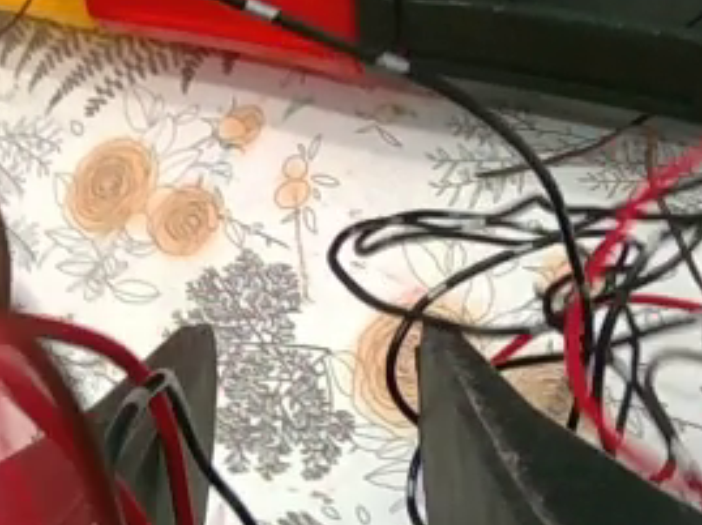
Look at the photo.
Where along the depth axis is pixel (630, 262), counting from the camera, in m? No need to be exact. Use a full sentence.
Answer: The z-distance from the camera to pixel (630, 262) is 0.29 metres.
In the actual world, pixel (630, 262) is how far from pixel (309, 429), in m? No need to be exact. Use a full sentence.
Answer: A straight line from pixel (630, 262) to pixel (309, 429) would be 0.11 metres long.
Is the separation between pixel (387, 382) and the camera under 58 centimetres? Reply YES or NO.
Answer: YES
